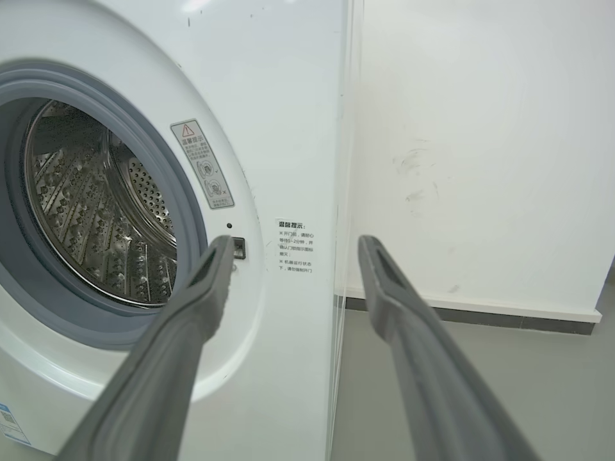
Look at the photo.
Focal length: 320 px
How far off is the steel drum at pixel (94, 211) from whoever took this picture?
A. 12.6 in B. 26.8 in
B
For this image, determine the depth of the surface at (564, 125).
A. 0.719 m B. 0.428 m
A
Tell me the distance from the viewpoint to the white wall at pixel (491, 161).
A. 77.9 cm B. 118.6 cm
A
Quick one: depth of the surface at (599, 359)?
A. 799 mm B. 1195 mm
A
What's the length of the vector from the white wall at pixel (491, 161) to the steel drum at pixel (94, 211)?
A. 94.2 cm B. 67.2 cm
A
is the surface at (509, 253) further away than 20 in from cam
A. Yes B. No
A
